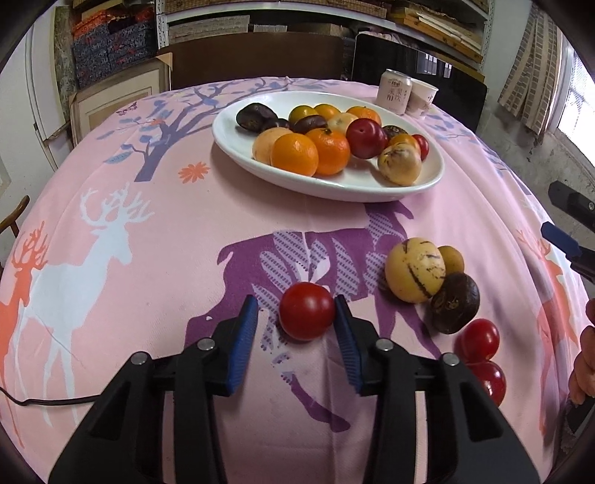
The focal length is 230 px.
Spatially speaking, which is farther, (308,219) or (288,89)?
(288,89)

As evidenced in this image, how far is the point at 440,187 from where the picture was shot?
8.86 inches

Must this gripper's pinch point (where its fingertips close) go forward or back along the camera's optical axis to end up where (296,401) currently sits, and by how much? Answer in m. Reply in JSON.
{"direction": "back", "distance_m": 0.032}

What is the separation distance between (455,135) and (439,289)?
41.7 centimetres

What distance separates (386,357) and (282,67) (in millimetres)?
1171

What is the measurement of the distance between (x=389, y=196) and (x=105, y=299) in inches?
8.57

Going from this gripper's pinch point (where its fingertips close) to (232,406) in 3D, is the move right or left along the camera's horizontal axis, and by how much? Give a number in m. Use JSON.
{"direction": "left", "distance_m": 0.031}

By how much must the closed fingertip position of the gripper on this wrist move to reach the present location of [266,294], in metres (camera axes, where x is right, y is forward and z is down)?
(-0.016, 0.005, -0.005)

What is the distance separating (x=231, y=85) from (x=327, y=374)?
0.541 metres

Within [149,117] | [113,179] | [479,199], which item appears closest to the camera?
[113,179]

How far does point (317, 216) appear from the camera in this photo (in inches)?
6.96

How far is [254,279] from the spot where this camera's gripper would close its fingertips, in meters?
0.030

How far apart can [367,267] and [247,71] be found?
3.597 ft

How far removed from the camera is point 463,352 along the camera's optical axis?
11.2cm

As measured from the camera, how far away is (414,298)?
123 millimetres

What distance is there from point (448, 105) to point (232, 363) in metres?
1.937

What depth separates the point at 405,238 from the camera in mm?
168

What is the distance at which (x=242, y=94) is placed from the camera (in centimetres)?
36.3

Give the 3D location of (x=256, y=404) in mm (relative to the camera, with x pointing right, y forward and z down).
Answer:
(-19, 96, 81)

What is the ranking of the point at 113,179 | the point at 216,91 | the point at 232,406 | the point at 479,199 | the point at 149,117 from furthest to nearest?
1. the point at 216,91
2. the point at 149,117
3. the point at 479,199
4. the point at 113,179
5. the point at 232,406

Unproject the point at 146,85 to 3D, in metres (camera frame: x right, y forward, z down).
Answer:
(-0.691, 0.703, -0.751)

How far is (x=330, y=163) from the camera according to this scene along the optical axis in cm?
17.7

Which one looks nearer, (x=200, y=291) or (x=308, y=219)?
(x=200, y=291)

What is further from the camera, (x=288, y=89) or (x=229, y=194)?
(x=288, y=89)

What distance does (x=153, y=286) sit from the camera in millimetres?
129

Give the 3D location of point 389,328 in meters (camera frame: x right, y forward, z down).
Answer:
(0.059, 0.125, 0.051)

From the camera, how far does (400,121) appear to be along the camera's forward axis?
0.266 metres
